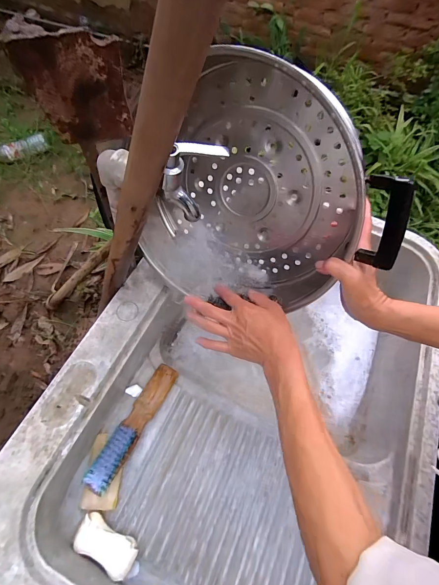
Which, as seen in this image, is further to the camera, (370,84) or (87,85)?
(370,84)

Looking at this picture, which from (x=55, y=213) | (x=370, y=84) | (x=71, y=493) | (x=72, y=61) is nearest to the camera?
(x=72, y=61)

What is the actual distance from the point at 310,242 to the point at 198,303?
0.20 metres

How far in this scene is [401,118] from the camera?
1462 mm

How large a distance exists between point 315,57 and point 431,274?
2062 mm

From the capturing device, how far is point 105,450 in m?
0.48

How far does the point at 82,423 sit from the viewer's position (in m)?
0.46

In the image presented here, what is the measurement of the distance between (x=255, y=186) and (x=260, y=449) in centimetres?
42.7

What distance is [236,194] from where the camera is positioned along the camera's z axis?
48.9 cm

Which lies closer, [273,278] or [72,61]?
[72,61]

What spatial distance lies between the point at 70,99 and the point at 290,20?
2368 millimetres

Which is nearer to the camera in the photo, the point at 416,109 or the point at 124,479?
the point at 124,479

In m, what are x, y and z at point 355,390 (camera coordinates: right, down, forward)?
(0.296, 0.212, 0.675)

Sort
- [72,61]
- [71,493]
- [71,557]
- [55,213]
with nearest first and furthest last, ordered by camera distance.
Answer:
1. [72,61]
2. [71,557]
3. [71,493]
4. [55,213]

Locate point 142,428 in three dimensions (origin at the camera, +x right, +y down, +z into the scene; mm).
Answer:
(-129, 225, 512)

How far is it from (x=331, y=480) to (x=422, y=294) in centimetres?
57.3

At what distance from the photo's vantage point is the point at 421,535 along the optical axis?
42.4 centimetres

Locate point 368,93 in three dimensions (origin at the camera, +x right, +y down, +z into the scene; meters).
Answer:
(0.719, -0.962, 1.415)

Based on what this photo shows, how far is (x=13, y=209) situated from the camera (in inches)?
66.35

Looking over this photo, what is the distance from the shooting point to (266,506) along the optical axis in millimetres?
463

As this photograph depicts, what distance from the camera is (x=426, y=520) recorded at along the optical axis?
0.43 m

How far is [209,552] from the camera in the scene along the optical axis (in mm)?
449

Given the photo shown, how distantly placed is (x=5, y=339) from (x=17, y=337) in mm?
55
